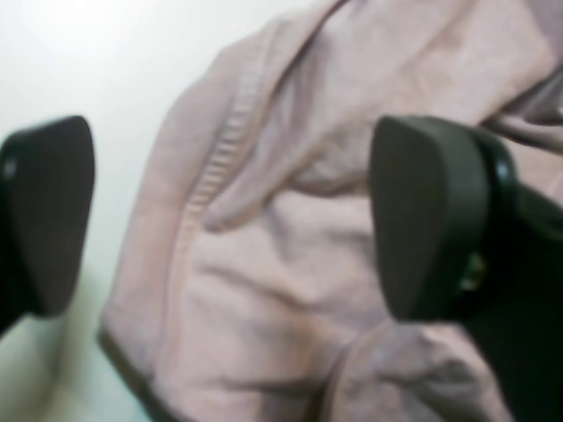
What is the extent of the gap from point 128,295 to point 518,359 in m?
0.125

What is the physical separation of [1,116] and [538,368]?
162 millimetres

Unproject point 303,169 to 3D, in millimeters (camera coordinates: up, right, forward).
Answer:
(16, 8, 187)

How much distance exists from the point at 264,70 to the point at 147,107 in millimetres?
45

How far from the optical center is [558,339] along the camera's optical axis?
0.237ft

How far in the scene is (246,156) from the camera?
18.5cm

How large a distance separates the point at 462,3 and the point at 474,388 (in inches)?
5.91

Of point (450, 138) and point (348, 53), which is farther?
point (348, 53)

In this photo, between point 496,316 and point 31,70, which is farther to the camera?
point 31,70

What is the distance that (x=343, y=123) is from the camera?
177mm

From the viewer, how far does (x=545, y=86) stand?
22.3cm

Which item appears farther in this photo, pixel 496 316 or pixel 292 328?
pixel 292 328

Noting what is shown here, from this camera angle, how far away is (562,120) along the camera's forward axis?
0.753 ft

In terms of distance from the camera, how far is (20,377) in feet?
0.507

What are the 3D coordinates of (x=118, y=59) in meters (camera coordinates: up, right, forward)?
(0.055, -0.060, 0.169)

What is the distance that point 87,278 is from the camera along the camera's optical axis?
16.3cm

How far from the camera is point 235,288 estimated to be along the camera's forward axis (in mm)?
183

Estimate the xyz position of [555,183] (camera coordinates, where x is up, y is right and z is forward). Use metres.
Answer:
(0.014, 0.131, 0.245)

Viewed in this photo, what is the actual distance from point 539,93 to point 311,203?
0.388 ft

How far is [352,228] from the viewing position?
20.0 cm

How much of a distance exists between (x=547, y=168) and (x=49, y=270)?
8.92 inches
